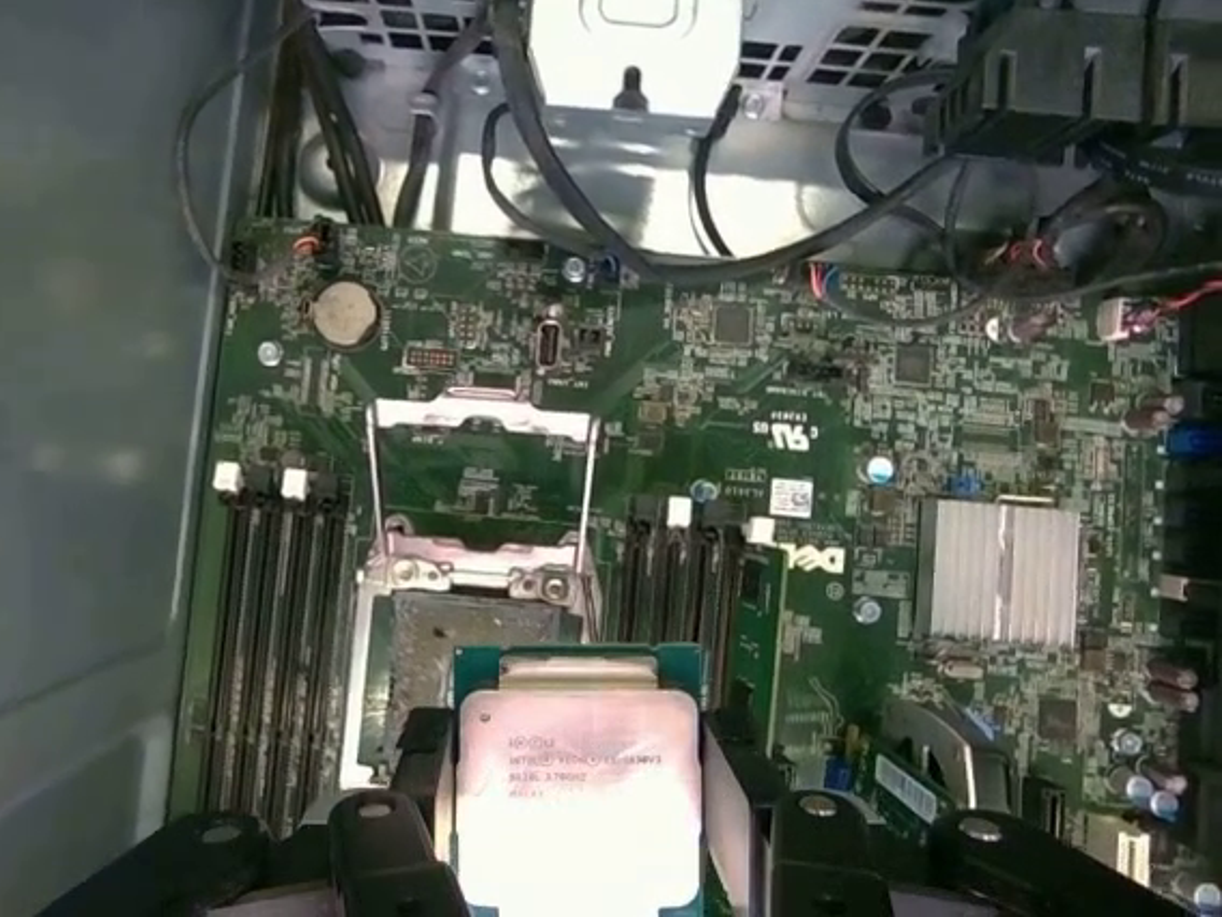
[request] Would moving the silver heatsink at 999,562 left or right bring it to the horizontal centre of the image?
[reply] left
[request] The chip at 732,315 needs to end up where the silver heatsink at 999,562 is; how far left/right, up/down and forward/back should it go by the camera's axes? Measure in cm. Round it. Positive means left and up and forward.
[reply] -8, -8, -2
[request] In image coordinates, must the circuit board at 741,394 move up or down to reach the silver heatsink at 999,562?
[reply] down
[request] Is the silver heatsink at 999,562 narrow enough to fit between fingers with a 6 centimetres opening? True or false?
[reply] true
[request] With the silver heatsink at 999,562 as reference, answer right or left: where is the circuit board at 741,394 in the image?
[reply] left
